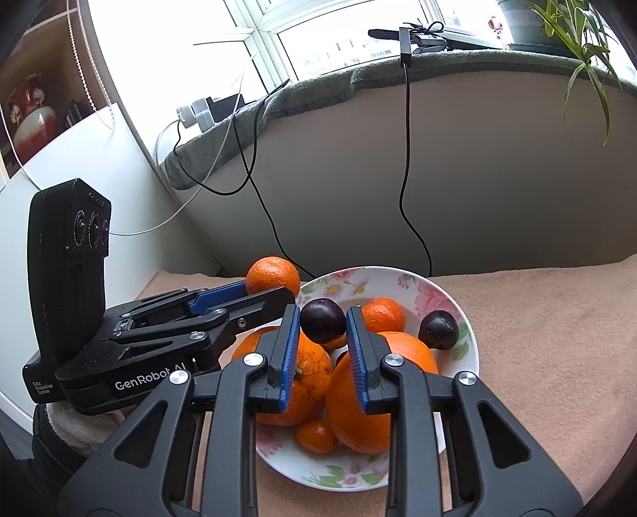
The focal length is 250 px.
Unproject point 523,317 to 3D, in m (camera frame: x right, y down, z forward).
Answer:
(0.167, 0.054, 0.144)

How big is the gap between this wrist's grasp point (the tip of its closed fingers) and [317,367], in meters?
0.040

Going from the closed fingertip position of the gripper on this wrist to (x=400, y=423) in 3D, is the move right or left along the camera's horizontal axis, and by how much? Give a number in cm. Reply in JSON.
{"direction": "right", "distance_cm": 2.0}

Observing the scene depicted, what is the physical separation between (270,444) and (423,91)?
358 millimetres

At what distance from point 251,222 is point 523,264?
1.648 ft

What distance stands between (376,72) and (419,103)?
0.060 m

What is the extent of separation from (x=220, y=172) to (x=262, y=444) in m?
0.401

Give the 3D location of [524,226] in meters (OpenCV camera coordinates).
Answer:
(0.306, -0.038, 0.271)

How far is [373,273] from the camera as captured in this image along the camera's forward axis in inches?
8.16

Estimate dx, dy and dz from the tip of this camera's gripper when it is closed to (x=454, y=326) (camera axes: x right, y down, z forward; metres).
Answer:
(0.082, 0.010, 0.002)

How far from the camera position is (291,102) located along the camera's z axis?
271 mm

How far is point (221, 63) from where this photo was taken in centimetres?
65.0

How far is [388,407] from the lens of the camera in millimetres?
64

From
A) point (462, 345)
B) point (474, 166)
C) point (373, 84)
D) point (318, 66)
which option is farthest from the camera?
point (318, 66)

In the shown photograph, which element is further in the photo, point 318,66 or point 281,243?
point 318,66

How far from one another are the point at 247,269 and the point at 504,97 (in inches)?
23.52

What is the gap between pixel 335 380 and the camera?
123 mm

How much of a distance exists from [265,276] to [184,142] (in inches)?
15.67

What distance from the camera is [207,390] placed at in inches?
2.56

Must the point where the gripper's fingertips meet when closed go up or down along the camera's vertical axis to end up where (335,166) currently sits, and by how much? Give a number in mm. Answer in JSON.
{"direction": "up", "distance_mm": 151}

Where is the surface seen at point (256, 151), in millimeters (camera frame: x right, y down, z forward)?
(-89, -140, 317)

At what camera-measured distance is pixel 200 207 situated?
18.89 inches

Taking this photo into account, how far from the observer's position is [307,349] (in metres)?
0.149

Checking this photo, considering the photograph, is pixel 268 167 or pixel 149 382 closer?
pixel 149 382

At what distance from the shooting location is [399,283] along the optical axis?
192 mm

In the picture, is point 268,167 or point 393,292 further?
point 268,167

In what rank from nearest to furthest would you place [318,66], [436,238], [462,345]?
[462,345] → [436,238] → [318,66]
